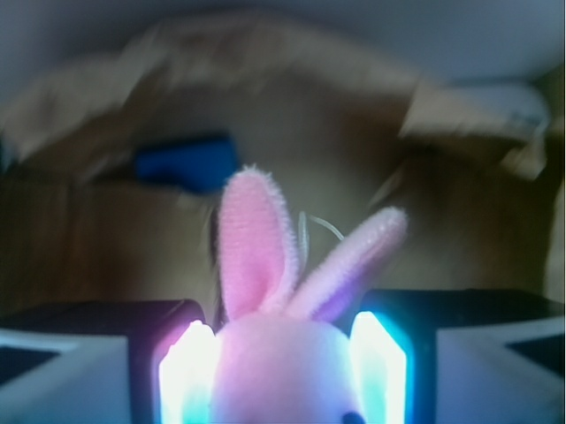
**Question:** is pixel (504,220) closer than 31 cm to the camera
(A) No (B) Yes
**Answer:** (B)

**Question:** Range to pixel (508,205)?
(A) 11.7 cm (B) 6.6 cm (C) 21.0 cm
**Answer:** (C)

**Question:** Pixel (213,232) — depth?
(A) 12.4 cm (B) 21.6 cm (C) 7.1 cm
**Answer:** (B)

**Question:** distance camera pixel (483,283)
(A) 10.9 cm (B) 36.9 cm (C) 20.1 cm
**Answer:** (C)

